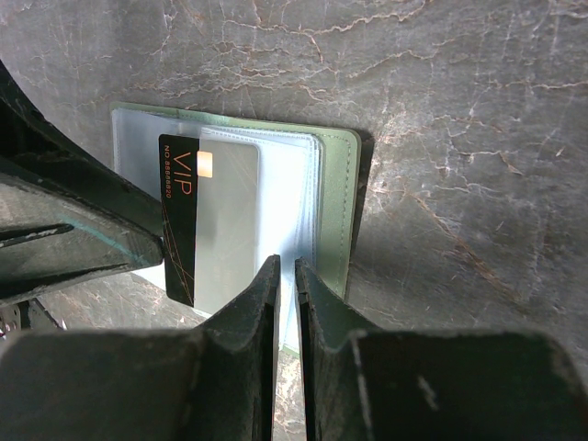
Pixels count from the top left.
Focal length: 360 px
Suppose the arm on whichever side of the frame is closer handles the dark credit card at <178, 176>. Is that the right-side arm? -> no
If a grasp were aimed at the exact centre of this view, on which side of the gripper would the dark credit card at <178, 176> be, left or right? -> left
